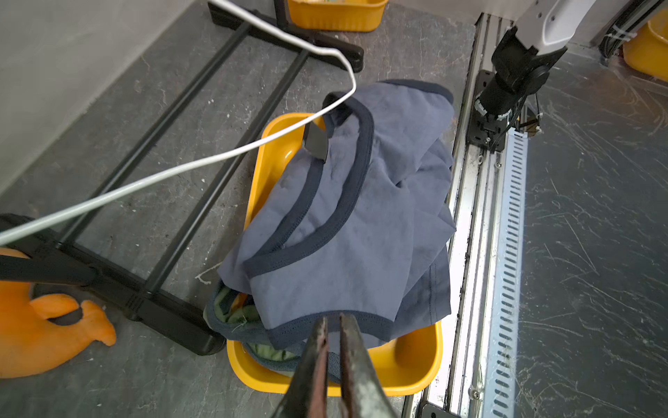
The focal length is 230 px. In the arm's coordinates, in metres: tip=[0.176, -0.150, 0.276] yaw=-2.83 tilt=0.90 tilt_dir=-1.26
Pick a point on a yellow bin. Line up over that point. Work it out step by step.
Yellow bin: at (416, 365)
Where the gripper would land: (333, 323)
Error right in the picture ≈ 0.098 m
Error up in the picture ≈ -0.045 m
Picture right, in the arm's axes = (cos(yaw), sin(yaw)) = (cos(-2.83), sin(-2.83)) = (-0.952, -0.307)
Picture up, in the arm's axes = (-sin(yaw), cos(yaw)) = (0.307, -0.952)
Move = error right × picture right + error up × picture up = 0.098 × (-0.952, -0.307) + (-0.045) × (0.307, -0.952) = (-0.107, 0.013) m
Goal = tip + move = (0.176, -0.150) + (-0.107, 0.013) = (0.069, -0.137) m
Distance to move = √((-0.107)² + 0.013²) = 0.108 m
Lined up already (within 0.02 m)? 0.108 ≥ 0.02, so no
